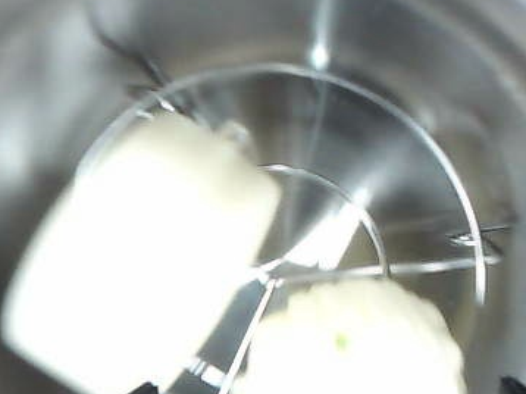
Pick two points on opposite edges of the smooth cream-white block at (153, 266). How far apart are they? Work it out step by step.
Physical size ≈ 3.9 cm
Edges: (60, 201), (222, 314)
Size in pixels = sqrt((222 - 60)^2 + (314 - 201)^2) = 198 px
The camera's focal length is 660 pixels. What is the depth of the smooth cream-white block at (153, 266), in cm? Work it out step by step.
Distance from the camera = focal length * physical size / size in pixels = 660 * 3.9 / 198 = 13.0 cm
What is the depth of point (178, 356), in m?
0.140
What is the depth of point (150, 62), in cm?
18.0
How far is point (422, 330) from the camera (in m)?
0.147
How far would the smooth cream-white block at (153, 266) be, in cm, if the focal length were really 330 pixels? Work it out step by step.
Distance from the camera = focal length * physical size / size in pixels = 330 * 3.9 / 198 = 6.5 cm
